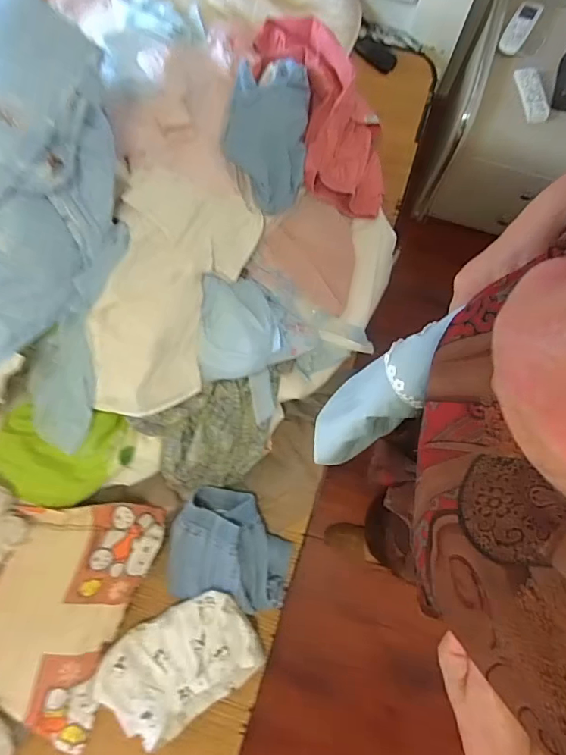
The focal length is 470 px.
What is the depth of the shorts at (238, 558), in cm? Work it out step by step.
Opposite edges: (243, 490), (244, 612)
Actual size across the view ≈ 21.4 cm
Apparent size = √((244 - 243)² + (612 - 490)²) = 122 px
Depth = focal length × actual size / apparent size = 470 × 21.4 / 122 = 82.4 cm
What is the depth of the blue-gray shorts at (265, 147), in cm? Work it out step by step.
Opposite edges: (281, 60), (269, 216)
Actual size across the view ≈ 30.6 cm
Apparent size = √((281 - 269)² + (216 - 60)²) = 156 px
Depth = focal length × actual size / apparent size = 470 × 30.6 / 156 = 92.2 cm
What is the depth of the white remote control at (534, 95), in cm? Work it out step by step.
Opposite edges: (523, 68), (540, 123)
Actual size across the view ≈ 13.0 cm
Apparent size = √((540 - 523)² + (123 - 68)²) = 58 px
Depth = focal length × actual size / apparent size = 470 × 13.0 / 58 = 105.3 cm
